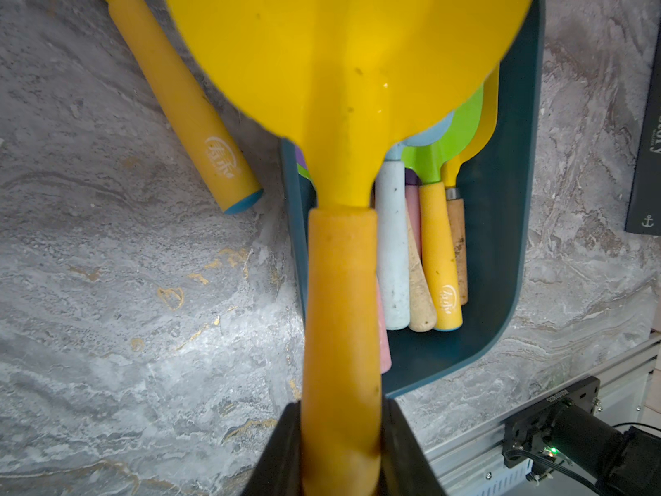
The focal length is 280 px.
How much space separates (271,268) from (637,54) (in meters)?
0.448

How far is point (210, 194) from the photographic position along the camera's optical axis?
17.1cm

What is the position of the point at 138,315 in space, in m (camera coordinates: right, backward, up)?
(-0.114, -0.168, -0.038)

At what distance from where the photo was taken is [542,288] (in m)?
0.317

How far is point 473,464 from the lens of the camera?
32.9 cm

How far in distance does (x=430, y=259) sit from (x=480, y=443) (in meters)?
0.278

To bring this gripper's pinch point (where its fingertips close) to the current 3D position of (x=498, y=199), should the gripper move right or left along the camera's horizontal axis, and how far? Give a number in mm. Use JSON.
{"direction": "right", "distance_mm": 117}

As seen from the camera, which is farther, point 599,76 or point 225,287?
point 599,76

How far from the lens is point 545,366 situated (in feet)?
1.153

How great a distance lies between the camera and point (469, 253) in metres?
0.221

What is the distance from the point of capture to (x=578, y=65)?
0.269 metres

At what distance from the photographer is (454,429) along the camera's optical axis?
30.5 centimetres

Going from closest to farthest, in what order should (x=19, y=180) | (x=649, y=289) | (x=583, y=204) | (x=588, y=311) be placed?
1. (x=19, y=180)
2. (x=583, y=204)
3. (x=588, y=311)
4. (x=649, y=289)

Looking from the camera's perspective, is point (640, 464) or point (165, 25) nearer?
point (165, 25)

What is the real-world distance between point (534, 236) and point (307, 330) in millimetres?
321

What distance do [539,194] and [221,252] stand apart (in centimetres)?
31.0

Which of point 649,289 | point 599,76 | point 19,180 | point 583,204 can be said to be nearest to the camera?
point 19,180

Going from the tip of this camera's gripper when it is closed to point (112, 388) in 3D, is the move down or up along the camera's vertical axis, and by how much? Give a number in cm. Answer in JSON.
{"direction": "down", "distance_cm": 2.7}

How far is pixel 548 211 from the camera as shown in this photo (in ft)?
0.965

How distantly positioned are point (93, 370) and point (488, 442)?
1.340ft

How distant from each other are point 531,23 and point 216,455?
329 millimetres

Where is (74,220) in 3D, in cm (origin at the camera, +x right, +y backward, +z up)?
(-13.3, -14.9, 1.3)

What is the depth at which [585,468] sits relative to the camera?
1.074 ft

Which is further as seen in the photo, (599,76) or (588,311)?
(588,311)

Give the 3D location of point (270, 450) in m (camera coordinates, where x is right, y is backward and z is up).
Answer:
(-0.013, -0.061, -0.042)

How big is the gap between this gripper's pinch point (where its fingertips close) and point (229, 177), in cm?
11.2

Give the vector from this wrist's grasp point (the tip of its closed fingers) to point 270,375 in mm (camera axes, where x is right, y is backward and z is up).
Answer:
(-48, -114, -37)
